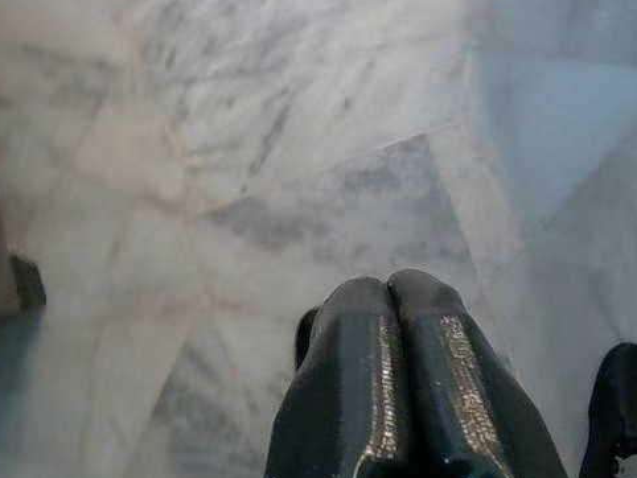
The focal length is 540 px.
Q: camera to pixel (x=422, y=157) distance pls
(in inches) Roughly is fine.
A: 25 in
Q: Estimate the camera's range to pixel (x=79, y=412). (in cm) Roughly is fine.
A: 65 cm
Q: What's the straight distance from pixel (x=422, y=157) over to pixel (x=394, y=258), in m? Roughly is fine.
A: 0.13 m
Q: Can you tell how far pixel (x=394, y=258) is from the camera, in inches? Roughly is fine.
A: 25 in
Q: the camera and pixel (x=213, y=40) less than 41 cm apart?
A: no
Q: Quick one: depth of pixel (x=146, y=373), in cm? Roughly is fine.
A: 64 cm
